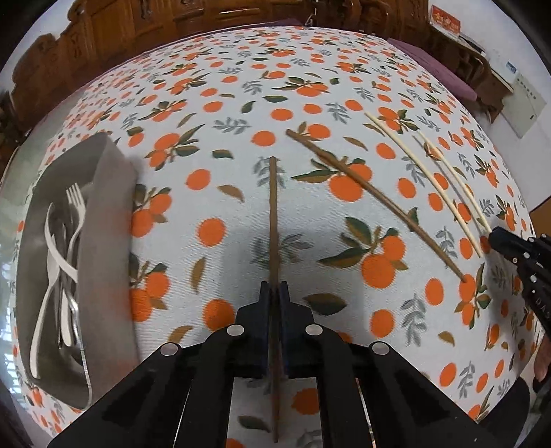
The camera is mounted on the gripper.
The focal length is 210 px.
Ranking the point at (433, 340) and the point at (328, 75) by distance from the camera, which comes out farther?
the point at (328, 75)
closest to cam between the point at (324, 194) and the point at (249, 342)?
the point at (249, 342)
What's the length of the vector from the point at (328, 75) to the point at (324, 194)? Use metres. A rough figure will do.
about 0.21 meters
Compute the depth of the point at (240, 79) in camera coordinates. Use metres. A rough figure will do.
about 0.23 meters
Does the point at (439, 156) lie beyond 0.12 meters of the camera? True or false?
true
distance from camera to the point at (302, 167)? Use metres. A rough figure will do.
about 0.17 meters
